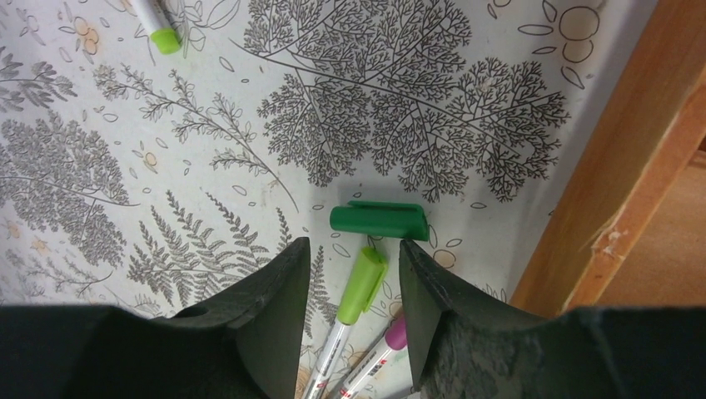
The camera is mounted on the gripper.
### Looking from the magenta-capped pen at pixel 391,334 in the image, is the dark green cap at pixel 378,220 up or down?
A: up
B: down
A

### On screen, is the dark green cap at pixel 378,220 positioned down or up compared with the light-green-capped pen at pixel 360,287?
A: down
B: up
B

### Is the dark green cap at pixel 378,220 too wide for a 3 cm grip?
A: Yes
B: No
B

